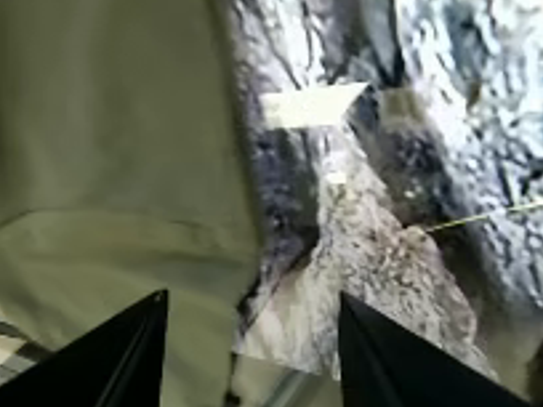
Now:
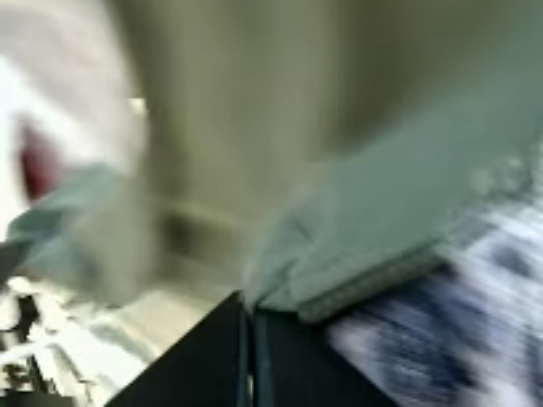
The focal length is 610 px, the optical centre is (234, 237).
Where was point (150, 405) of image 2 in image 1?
on the gripper
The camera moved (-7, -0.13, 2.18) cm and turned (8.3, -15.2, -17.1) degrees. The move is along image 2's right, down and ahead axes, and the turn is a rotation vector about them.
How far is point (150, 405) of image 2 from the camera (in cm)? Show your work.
Match in image 1: it moves with the camera, so can't triangulate
Depth ~ 10.3 cm
